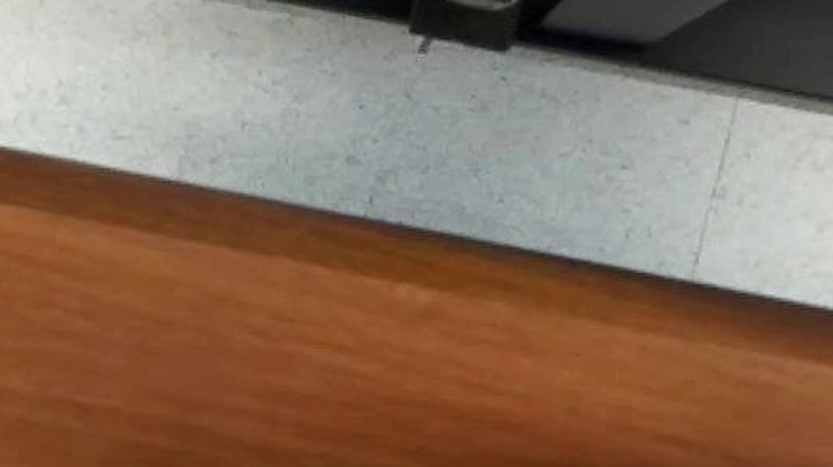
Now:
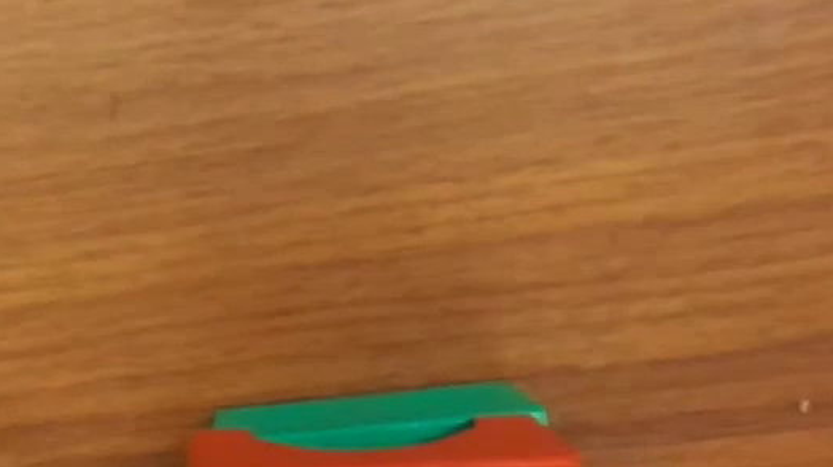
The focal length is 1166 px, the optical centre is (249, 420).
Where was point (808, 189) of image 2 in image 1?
out of view
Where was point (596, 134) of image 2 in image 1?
out of view
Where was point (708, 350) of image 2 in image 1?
out of view
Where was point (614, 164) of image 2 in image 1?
out of view
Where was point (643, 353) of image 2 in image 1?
out of view
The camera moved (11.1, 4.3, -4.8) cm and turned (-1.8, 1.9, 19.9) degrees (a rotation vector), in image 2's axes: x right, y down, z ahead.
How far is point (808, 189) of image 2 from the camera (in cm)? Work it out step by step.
Match in image 1: out of view, so can't triangulate
Depth: about 22.6 cm
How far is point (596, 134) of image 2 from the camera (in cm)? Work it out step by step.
Match in image 1: out of view, so can't triangulate
Depth: about 22.3 cm
